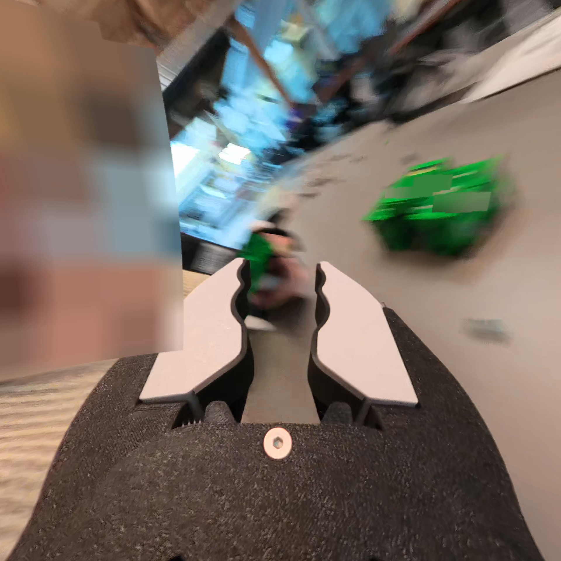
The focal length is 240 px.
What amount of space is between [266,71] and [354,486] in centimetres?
594.3

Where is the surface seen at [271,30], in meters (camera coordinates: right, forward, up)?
(-0.166, 4.377, 4.649)

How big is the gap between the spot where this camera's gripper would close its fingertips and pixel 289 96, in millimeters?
5801

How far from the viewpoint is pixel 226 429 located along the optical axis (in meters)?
0.051

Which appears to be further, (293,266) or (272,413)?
(293,266)

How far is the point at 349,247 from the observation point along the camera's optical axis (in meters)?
0.347

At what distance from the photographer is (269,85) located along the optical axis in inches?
182.59

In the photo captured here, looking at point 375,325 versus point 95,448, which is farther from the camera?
point 375,325

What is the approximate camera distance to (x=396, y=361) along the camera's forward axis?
0.234ft

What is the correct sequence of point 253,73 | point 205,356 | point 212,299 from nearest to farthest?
point 205,356
point 212,299
point 253,73

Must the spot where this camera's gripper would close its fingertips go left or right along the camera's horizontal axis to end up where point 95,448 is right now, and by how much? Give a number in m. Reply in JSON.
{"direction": "left", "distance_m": 0.041}

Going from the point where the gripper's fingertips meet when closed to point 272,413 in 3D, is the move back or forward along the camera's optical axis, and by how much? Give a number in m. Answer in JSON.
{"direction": "forward", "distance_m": 0.093}

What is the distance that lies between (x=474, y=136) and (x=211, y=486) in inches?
17.81

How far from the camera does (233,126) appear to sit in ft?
15.720

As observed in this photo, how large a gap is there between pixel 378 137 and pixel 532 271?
1.859 feet

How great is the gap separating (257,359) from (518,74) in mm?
547

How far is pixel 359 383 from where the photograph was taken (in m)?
0.065

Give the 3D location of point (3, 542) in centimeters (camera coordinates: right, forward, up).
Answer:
(-16.4, 14.0, -15.6)

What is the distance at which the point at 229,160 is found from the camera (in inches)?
194.12

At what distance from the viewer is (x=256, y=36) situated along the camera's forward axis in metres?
4.360

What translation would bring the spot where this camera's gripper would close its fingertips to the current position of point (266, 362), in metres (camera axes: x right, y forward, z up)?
(-0.019, 0.152, -0.113)

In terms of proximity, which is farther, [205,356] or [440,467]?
[205,356]

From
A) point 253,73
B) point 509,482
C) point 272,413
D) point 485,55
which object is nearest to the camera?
point 509,482

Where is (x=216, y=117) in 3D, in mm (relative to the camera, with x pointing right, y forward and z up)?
(-1260, 4667, 3224)

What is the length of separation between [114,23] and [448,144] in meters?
5.200

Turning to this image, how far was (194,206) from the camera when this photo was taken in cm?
474.6

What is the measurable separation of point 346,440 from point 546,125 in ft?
1.254
